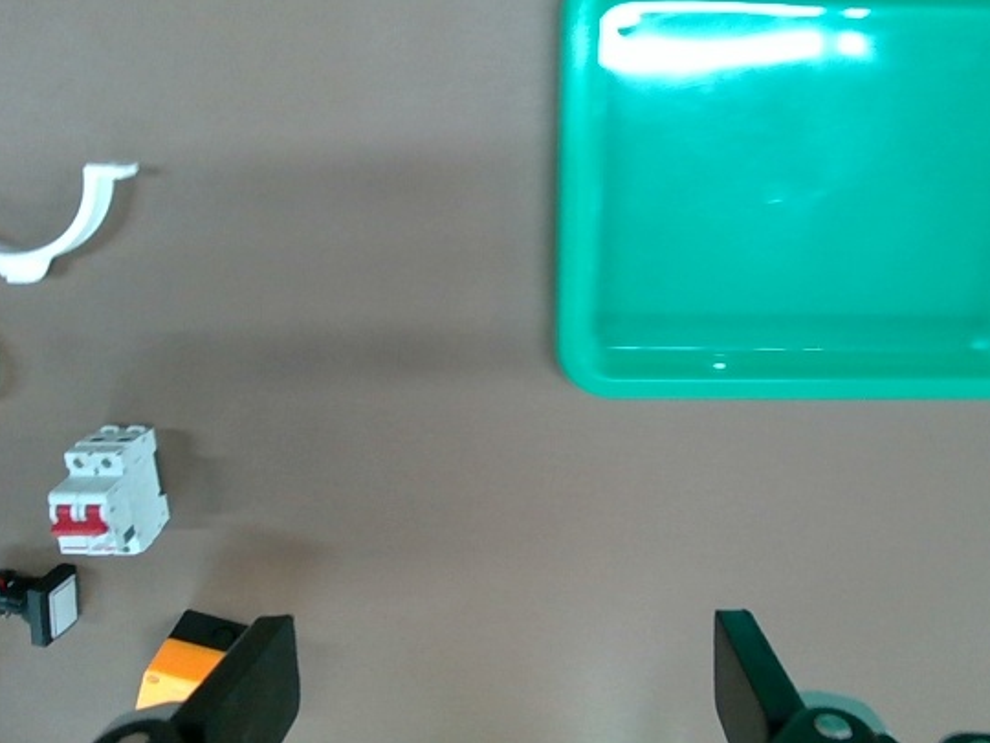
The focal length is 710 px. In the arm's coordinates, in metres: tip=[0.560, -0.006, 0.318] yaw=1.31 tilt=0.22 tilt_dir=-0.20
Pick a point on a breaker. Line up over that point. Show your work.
Breaker: pixel (110, 509)
Spot straight below the gripper: (523, 294)
Error right in the picture ≈ -0.260 m
Error up in the picture ≈ -0.118 m
Picture right, in the arm's axes = (cos(yaw), sin(yaw)) = (cos(1.31), sin(1.31)) = (0.258, 0.966)
Picture up, in the arm's axes = (-sin(yaw), cos(yaw)) = (-0.966, 0.258)
Move = error right × picture right + error up × picture up = -0.260 × (0.258, 0.966) + (-0.118) × (-0.966, 0.258) = (0.047, -0.282) m
New position = tip + move = (0.560, -0.006) + (0.047, -0.282) = (0.607, -0.288) m
Distance to move = √(0.047² + (-0.282)²) = 0.286 m
Lined up to begin with (within 0.02 m)? 0.286 ≥ 0.02, so no
